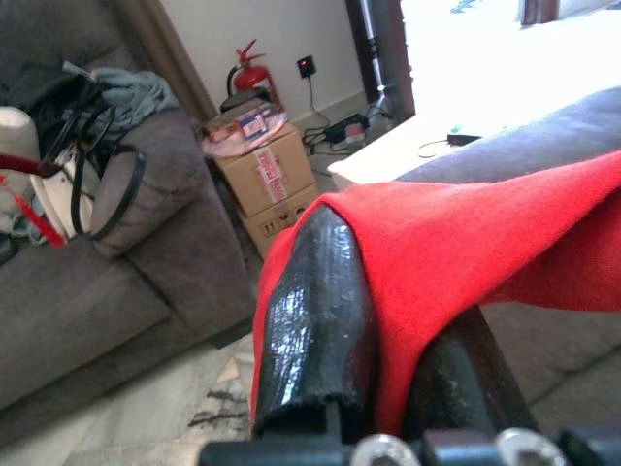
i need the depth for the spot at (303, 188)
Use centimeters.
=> About 111.3 centimeters
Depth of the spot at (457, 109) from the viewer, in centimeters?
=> About 99.4 centimeters
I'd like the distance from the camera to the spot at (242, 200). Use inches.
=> About 41.7 inches
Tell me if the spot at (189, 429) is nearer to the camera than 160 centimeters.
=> Yep
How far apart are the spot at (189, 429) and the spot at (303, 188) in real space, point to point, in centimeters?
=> About 67.3 centimeters
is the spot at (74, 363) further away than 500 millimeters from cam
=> Yep
